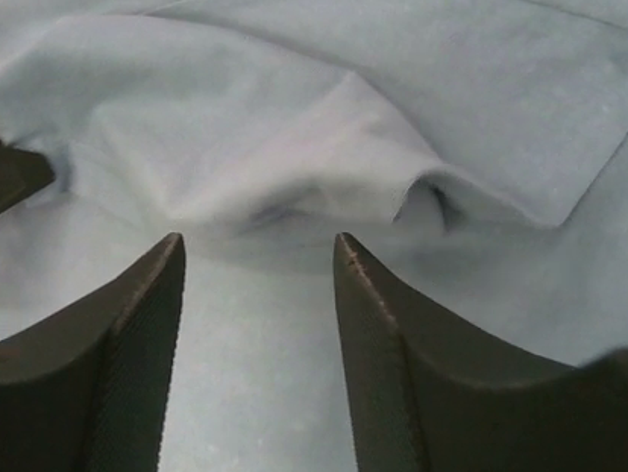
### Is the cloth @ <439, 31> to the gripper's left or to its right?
Right.

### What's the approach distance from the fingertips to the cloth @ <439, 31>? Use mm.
72 mm.

